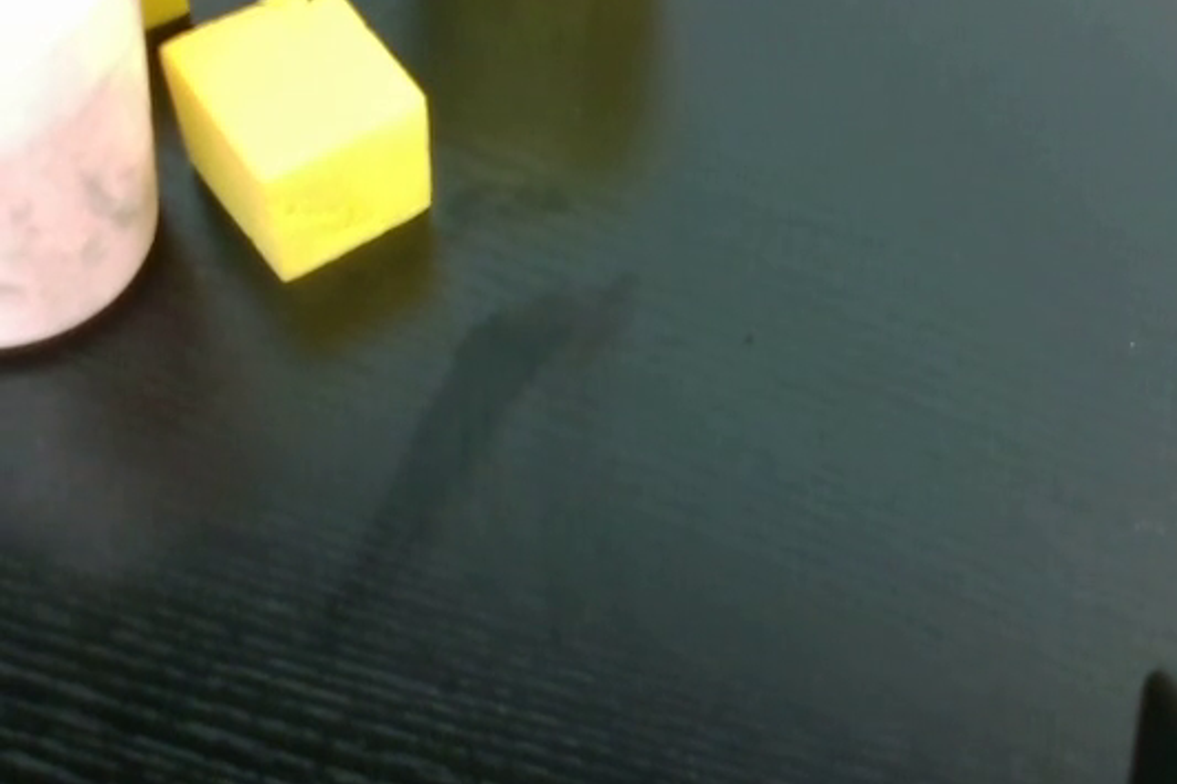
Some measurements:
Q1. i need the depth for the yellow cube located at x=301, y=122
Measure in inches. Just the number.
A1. 10.3

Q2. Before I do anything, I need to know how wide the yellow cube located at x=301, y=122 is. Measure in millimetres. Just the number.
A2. 49

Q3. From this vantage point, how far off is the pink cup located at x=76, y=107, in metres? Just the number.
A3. 0.221

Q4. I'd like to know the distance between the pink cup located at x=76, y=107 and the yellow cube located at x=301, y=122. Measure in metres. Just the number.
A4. 0.047

